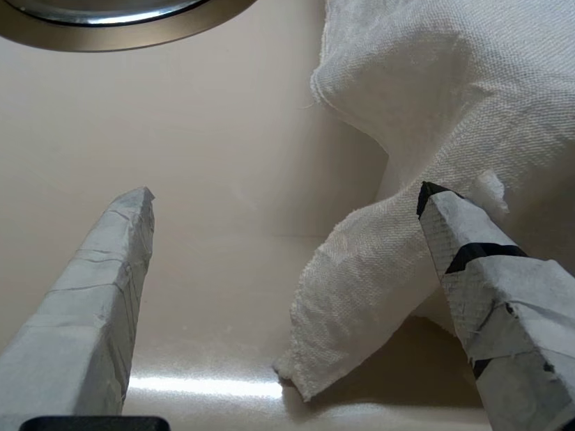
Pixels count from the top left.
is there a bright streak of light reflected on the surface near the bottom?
yes, there is
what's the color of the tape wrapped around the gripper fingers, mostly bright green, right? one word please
white
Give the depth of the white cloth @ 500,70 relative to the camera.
about 134 mm
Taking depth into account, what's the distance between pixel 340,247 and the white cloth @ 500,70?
about 78 mm
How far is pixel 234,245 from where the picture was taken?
about 256 mm
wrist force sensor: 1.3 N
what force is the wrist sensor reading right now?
the wrist force sensor is reading 1.3 N.
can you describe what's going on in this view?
two gripper fingers wrapped in pale tape reach over a smooth, cream-colored surface. a woven piece of fabric hangs in folds on the right, partly behind the right finger. part of a shiny round metallic rim shows at the top left.
